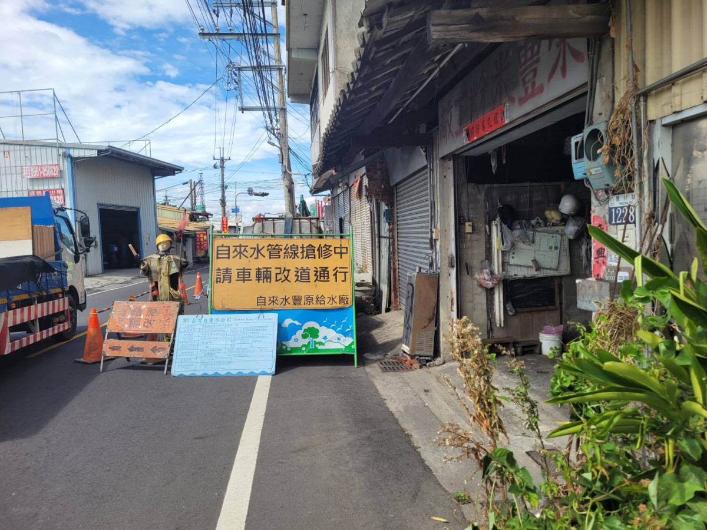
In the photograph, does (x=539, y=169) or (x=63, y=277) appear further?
(x=63, y=277)

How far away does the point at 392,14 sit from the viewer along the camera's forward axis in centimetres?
345

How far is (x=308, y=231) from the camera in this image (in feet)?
49.8

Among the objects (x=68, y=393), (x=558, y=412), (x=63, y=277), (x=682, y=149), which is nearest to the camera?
(x=682, y=149)

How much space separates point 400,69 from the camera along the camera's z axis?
4.62 meters

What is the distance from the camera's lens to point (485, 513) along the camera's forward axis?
292 centimetres

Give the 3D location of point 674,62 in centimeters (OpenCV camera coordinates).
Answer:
(182, -115, 284)

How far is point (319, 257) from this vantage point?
24.1ft

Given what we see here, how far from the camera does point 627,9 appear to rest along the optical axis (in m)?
3.10

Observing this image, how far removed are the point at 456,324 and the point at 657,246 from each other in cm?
132

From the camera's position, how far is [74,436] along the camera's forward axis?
182 inches

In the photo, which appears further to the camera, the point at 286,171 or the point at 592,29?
the point at 286,171

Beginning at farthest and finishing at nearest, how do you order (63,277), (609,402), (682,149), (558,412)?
1. (63,277)
2. (558,412)
3. (682,149)
4. (609,402)

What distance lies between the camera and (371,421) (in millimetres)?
4961

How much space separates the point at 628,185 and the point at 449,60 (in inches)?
108

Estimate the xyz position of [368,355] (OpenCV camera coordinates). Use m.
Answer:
(0.23, 1.40, 7.77)

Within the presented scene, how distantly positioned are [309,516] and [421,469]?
3.49 ft

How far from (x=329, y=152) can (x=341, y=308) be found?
3423 millimetres

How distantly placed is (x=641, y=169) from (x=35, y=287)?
26.3 feet

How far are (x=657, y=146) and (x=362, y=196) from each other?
1059cm

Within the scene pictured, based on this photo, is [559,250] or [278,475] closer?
[278,475]

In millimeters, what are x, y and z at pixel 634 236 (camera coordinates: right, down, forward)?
(1810, -184, 3223)

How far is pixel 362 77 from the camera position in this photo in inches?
185
